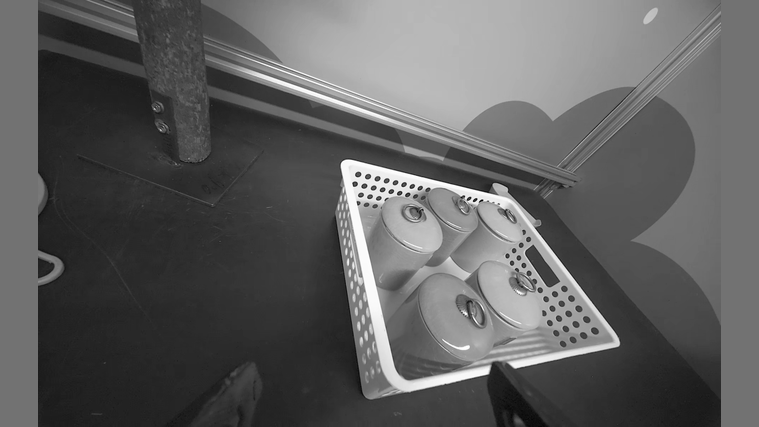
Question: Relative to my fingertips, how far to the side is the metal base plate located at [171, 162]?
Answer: left: 24.8 cm

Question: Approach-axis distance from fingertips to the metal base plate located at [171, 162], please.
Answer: 23.3 cm

